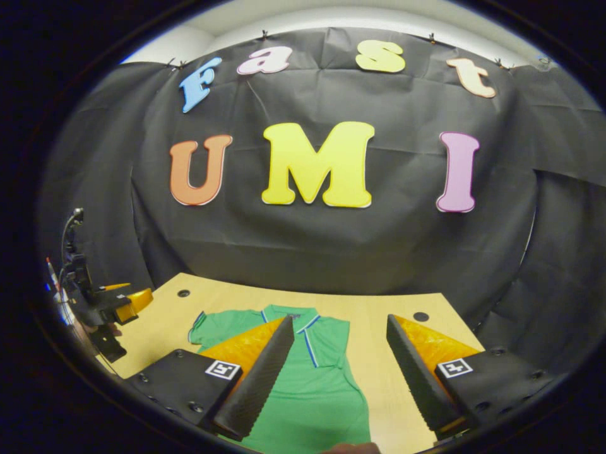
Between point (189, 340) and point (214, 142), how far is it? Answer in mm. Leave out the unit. 724
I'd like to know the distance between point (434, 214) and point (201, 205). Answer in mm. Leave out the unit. 803
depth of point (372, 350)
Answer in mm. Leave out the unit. 391
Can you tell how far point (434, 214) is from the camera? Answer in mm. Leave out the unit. 529
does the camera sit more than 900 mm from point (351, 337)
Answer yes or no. no
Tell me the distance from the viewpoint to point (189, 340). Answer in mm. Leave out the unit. 399
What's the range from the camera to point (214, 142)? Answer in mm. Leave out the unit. 632
